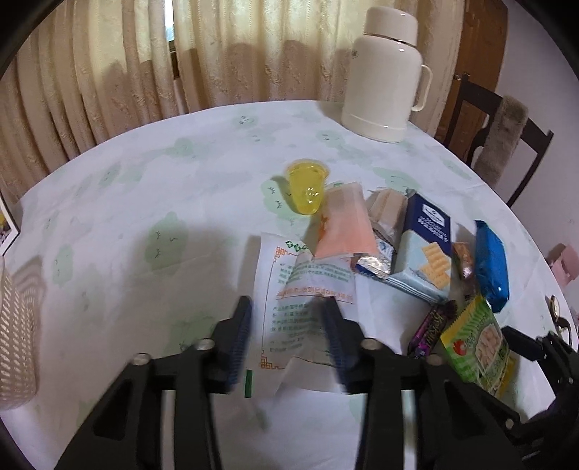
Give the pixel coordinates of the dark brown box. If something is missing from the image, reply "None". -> None
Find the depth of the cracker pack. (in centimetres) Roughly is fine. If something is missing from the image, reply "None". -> Approx. 16 cm.
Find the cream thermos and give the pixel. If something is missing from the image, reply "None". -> (385, 76)
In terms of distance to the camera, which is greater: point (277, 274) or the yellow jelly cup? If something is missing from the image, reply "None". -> The yellow jelly cup.
